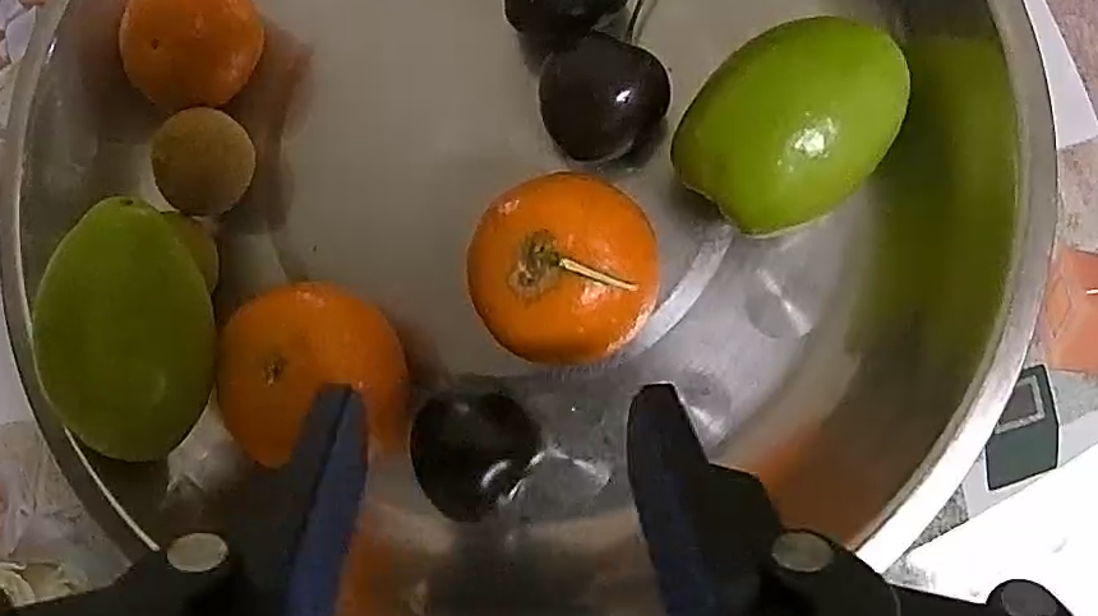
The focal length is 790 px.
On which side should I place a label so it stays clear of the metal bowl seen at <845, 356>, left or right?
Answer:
Left
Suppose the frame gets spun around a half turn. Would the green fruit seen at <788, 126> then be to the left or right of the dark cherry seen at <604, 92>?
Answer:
Left
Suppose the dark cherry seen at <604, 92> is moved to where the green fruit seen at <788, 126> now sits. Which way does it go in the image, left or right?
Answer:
Right
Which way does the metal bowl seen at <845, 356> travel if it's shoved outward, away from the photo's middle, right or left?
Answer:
Right
